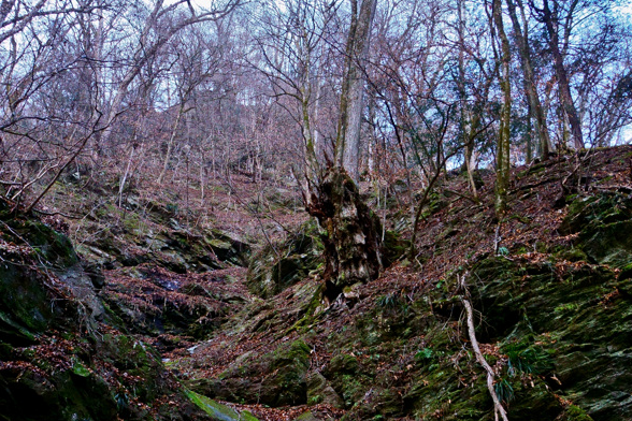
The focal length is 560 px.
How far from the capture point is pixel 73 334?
749 cm

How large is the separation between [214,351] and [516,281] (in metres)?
8.65

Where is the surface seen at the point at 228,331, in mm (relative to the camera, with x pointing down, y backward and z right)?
(3710, -16545, -2700)

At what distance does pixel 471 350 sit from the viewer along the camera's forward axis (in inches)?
340

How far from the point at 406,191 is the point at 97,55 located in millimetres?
11381

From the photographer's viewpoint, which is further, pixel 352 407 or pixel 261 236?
pixel 261 236

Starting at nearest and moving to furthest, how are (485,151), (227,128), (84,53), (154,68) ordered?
(84,53), (485,151), (154,68), (227,128)

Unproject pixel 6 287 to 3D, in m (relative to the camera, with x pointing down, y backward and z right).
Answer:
(1.00, -6.88, -4.06)

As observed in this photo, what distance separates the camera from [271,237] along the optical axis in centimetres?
2102

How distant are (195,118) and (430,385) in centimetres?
2291

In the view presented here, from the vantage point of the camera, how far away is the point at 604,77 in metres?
17.6

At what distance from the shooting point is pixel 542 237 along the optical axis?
1014 cm

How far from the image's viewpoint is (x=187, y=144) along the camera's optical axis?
27.9 metres

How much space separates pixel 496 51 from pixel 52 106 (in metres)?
11.5

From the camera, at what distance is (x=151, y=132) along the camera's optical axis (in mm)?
24741

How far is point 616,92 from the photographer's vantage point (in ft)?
56.3

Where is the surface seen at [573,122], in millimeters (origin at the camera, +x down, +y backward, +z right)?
(-2365, -16554, 7096)

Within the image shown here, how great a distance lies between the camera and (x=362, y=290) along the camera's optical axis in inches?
477

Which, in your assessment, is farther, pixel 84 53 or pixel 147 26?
pixel 147 26

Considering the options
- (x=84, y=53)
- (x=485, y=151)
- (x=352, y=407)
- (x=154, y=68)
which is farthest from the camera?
(x=154, y=68)

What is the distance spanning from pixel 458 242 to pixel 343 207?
2.60 m

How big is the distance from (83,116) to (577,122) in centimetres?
1444

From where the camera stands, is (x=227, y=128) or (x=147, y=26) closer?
(x=147, y=26)
